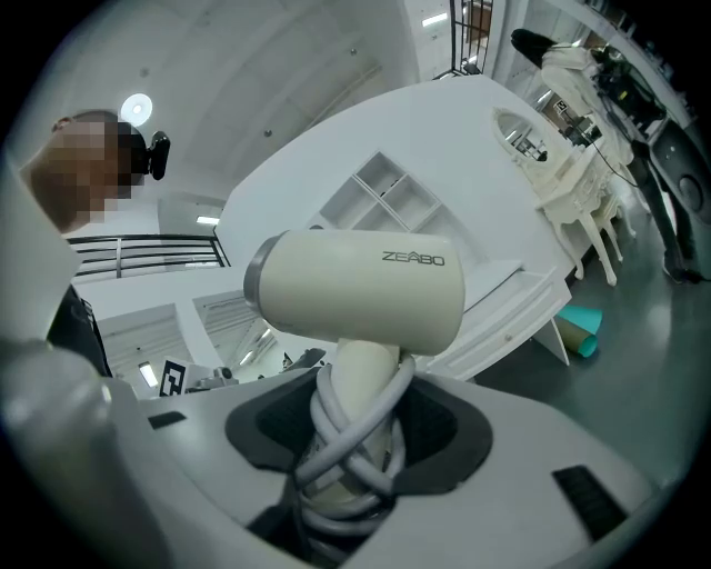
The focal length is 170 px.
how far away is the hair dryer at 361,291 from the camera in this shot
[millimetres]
81 mm
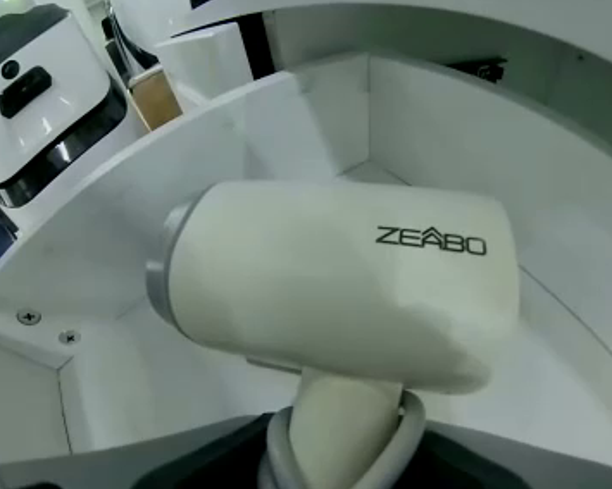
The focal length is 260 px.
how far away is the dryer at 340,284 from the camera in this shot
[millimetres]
70 mm
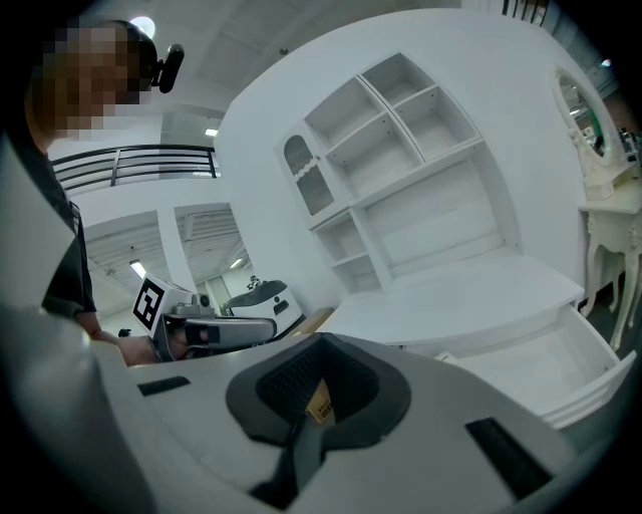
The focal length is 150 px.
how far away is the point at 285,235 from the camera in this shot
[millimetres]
1438 mm
